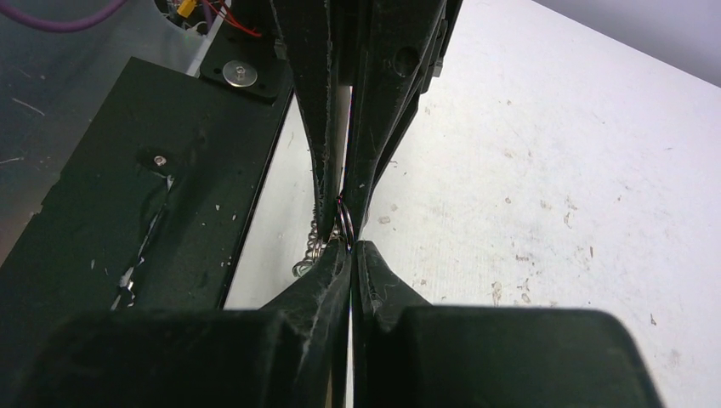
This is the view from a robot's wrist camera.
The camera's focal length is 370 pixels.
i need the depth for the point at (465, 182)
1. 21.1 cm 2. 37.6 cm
2.

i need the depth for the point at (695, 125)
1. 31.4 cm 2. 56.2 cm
2.

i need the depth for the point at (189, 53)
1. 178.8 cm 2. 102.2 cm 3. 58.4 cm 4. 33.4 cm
4.

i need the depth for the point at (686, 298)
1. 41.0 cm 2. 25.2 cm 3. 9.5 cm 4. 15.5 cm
1.

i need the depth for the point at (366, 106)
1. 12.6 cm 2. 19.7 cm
1.

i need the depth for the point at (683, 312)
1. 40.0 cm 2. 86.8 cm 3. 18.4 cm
1.

